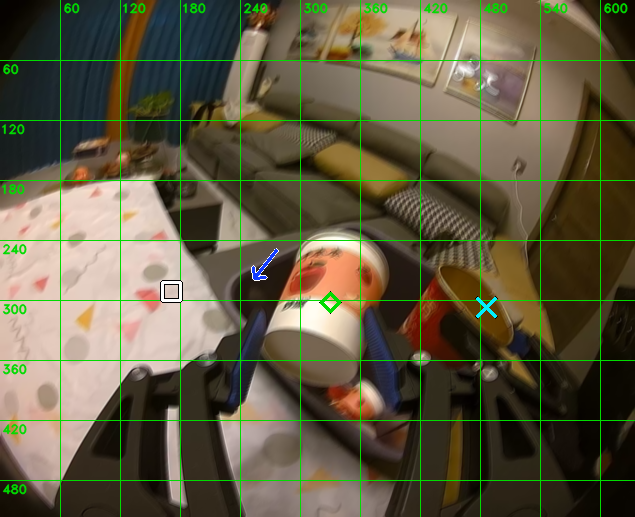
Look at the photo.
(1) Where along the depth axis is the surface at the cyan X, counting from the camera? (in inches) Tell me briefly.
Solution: It's roughly 6.0 inches from the lens.
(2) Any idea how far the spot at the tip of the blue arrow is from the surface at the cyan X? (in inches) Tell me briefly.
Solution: Around 8.2 inches.
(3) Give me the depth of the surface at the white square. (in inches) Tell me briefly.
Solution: The surface at the white square sits about 8.8 inches away.
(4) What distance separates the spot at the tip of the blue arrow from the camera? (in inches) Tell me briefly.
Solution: The camera is 9.0 inches from the spot at the tip of the blue arrow.
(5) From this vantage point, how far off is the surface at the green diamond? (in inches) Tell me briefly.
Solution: Looks like 4.5 inches.
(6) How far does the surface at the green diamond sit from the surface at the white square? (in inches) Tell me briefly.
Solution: About 7.6 inches apart.
